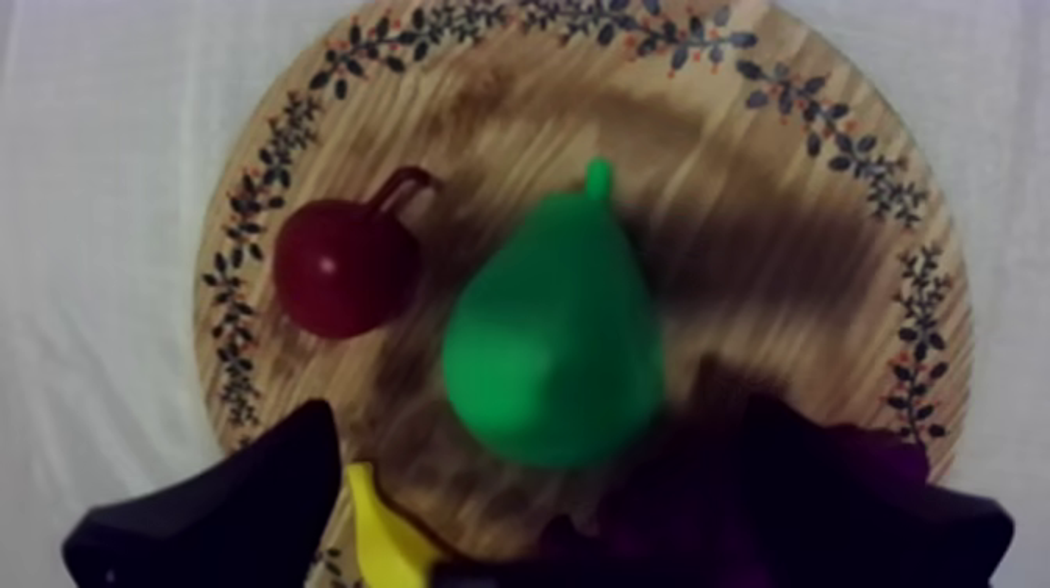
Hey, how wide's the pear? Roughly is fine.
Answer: 0.07 m
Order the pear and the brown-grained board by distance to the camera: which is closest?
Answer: The pear
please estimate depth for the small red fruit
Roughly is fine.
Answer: 0.19 m
